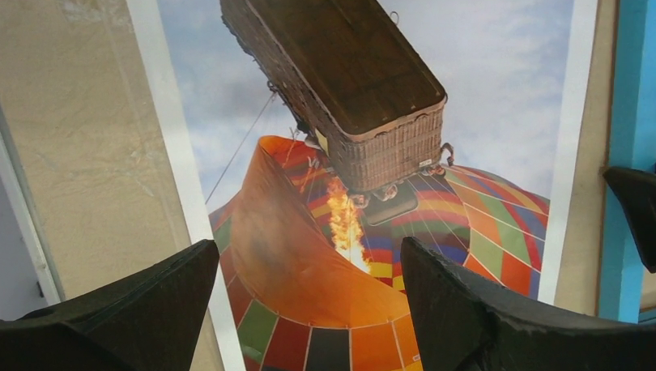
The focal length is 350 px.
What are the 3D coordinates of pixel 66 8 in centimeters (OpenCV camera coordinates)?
(-15.4, -10.4, 20.2)

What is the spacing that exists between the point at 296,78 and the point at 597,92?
226 millimetres

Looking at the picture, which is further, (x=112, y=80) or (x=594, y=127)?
(x=594, y=127)

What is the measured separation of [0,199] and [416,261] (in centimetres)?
29.8

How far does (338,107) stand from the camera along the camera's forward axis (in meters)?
0.238

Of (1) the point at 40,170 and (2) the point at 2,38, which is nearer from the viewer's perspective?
(2) the point at 2,38

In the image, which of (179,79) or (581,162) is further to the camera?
(581,162)

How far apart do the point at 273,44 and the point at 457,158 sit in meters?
0.154

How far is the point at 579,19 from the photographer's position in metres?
0.236

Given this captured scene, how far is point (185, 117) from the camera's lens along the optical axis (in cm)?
23.0

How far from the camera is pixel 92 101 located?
0.220 meters

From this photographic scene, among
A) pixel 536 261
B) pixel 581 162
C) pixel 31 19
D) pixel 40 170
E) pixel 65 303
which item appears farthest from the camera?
pixel 536 261

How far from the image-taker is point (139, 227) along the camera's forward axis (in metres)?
0.251

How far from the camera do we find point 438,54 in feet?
0.768

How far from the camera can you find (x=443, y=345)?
98 mm

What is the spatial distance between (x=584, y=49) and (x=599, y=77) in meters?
0.028

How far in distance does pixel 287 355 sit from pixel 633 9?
1.200 feet

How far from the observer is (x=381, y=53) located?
23.0 cm

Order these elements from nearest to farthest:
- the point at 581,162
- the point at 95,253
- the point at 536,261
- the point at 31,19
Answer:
the point at 31,19, the point at 95,253, the point at 581,162, the point at 536,261

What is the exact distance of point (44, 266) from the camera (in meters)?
0.269

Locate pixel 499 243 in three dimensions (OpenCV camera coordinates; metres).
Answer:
(0.143, 0.048, 0.289)

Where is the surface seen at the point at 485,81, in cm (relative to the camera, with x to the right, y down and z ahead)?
(11.1, -7.3, 24.3)

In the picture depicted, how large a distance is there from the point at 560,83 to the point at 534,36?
42 millimetres
